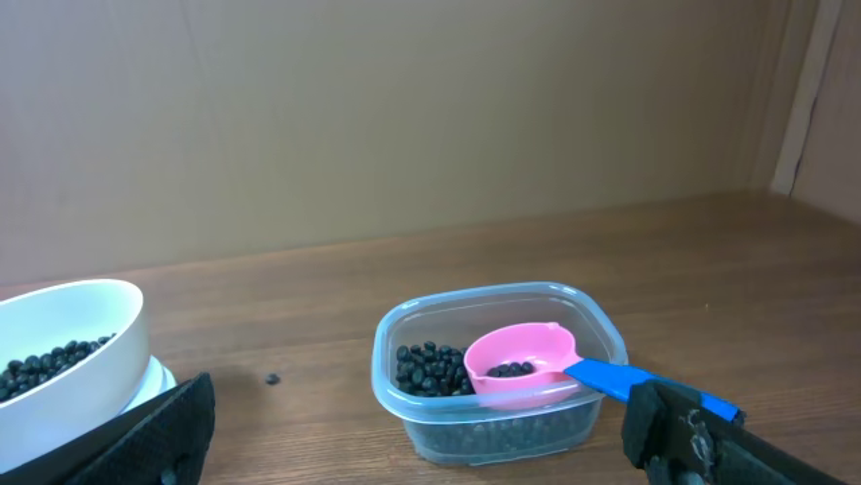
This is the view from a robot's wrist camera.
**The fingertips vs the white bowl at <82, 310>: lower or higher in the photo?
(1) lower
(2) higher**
1

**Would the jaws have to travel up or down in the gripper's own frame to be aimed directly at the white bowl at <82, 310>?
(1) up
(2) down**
2

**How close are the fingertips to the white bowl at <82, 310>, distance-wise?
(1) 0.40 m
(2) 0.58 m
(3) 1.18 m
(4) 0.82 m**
1

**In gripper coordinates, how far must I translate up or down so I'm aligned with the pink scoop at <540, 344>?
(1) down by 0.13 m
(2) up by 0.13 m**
1

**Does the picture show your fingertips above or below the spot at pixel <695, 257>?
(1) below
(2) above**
1

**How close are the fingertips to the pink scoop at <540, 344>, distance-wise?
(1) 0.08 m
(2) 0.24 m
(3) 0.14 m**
2

